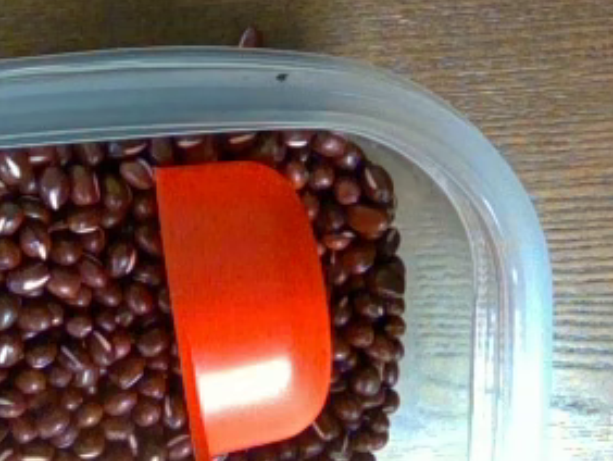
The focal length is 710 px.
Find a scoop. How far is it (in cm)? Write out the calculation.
Pixel: (244, 270)
Opposite edges: (188, 401), (330, 380)
Size in the image = √((330 − 188)² + (401 − 380)²) = 144 px
Actual size ≈ 2.8 cm
Depth = focal length × actual size / size in the image = 710 × 2.8 / 144 = 13.8 cm
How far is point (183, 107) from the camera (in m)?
0.108
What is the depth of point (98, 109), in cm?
10.9
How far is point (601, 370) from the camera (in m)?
0.200
